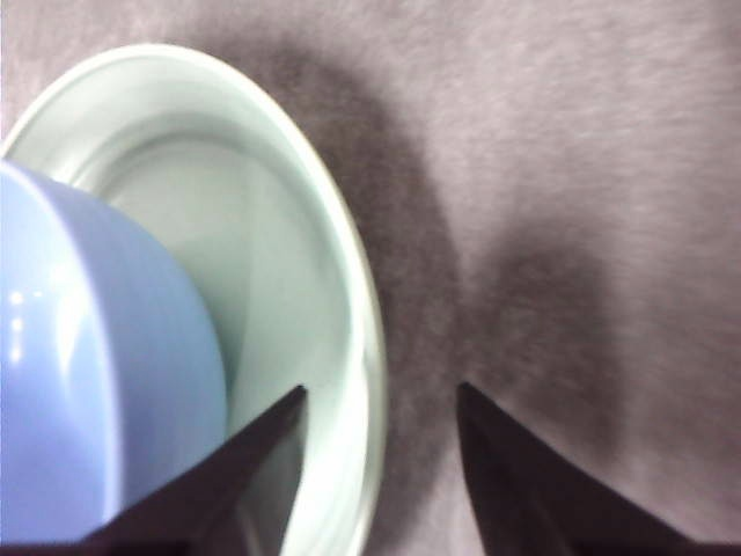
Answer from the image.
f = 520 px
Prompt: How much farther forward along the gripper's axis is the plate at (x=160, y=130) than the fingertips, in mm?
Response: 85 mm.

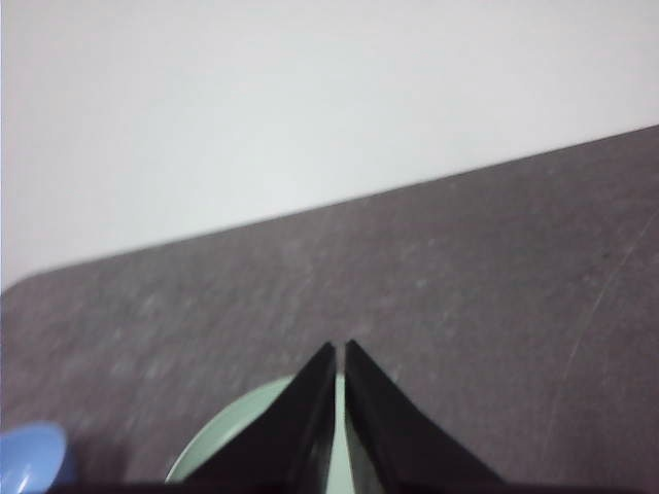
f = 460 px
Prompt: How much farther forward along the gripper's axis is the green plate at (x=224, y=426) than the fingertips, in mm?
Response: 220 mm.

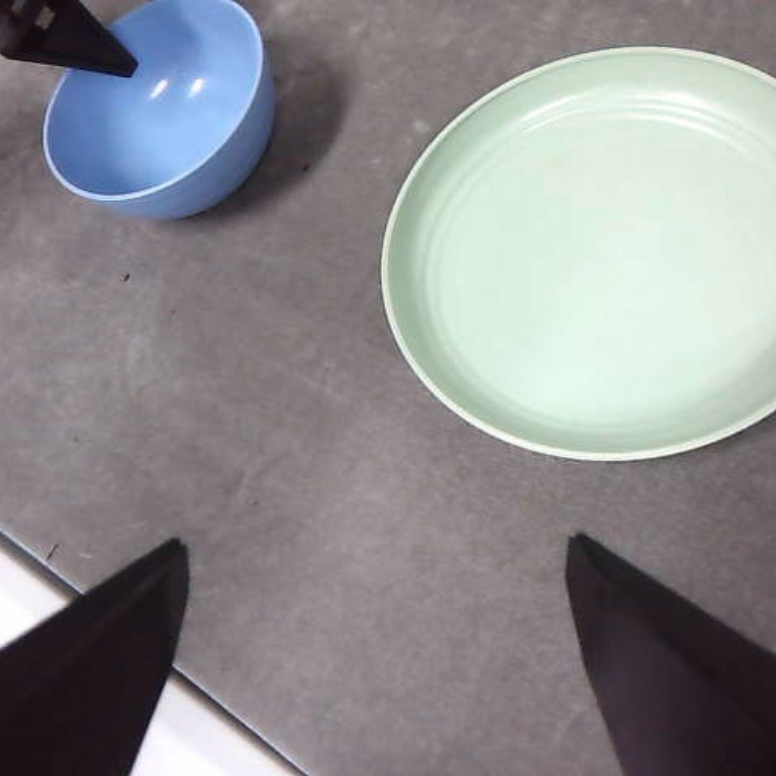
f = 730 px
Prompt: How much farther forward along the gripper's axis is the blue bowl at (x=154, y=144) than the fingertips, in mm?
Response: 367 mm.

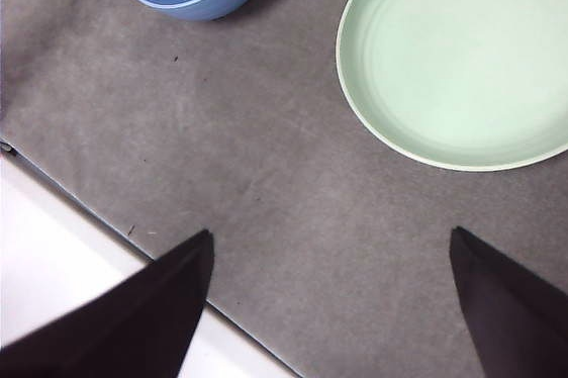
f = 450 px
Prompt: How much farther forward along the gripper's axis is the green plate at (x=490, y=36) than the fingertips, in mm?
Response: 231 mm.

